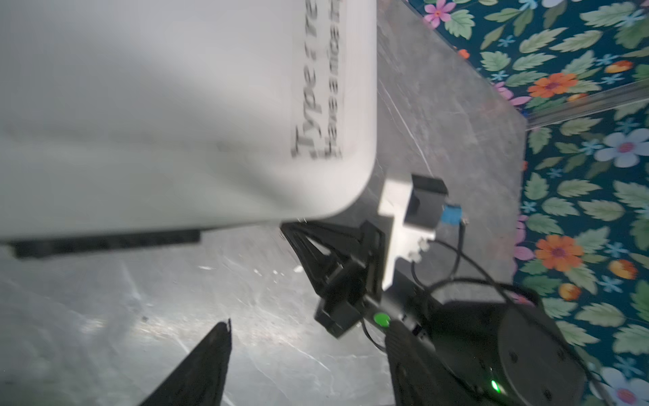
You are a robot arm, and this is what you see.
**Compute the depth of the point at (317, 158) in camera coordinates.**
The camera is 4.8 inches from the point at (317, 158).

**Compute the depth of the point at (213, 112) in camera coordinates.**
The camera is 3.9 inches from the point at (213, 112).

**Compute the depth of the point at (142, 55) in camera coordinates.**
The camera is 3.5 inches from the point at (142, 55).

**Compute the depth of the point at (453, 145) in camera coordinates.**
The camera is 19.9 inches from the point at (453, 145).

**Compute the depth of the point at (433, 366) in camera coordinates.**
The camera is 2.7 inches from the point at (433, 366).

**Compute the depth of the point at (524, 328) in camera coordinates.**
The camera is 5.7 inches from the point at (524, 328).

